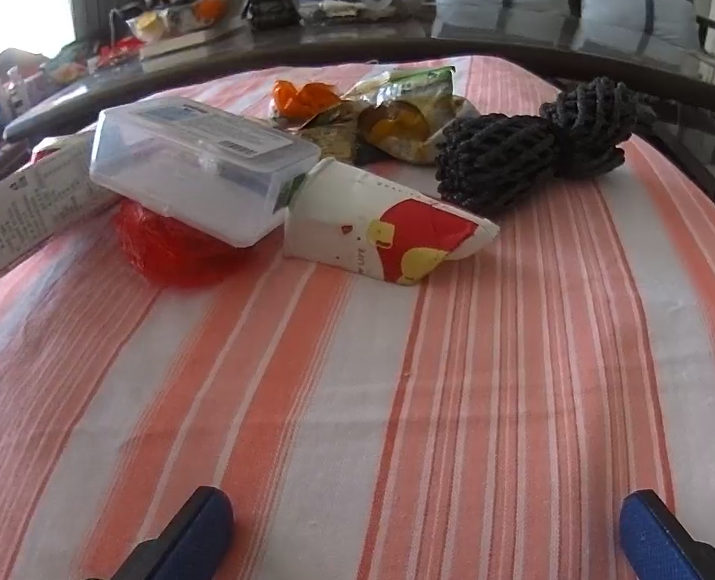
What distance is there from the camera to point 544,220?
19.9 centimetres

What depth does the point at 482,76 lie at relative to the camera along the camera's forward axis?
393 millimetres

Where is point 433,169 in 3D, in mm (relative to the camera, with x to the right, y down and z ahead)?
(41, -70, 254)

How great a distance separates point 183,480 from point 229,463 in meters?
0.015

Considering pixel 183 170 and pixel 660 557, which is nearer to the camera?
pixel 660 557

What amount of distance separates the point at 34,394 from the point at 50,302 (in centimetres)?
6.5

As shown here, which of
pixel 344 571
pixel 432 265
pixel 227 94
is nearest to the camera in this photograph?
pixel 344 571

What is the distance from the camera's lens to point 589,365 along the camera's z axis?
13.1cm

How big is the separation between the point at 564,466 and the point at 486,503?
0.96 inches

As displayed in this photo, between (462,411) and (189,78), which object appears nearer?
(462,411)

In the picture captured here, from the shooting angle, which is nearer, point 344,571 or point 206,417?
point 344,571

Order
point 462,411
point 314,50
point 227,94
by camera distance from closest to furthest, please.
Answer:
point 462,411, point 227,94, point 314,50

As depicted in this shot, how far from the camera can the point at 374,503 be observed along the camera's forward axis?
0.354 ft

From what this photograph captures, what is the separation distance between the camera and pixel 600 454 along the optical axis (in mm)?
107

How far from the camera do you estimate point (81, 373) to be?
156 millimetres

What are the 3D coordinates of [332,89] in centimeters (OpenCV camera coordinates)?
(-1.8, -12.1, 25.8)

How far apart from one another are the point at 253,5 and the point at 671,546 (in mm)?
964

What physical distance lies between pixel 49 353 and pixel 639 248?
26.4 cm

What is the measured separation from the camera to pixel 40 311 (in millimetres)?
194

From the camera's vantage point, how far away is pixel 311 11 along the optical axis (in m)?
0.696

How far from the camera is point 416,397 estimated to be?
0.436ft

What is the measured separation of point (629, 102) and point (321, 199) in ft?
0.557

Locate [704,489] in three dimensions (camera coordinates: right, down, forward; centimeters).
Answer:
(9.7, 5.4, 9.3)
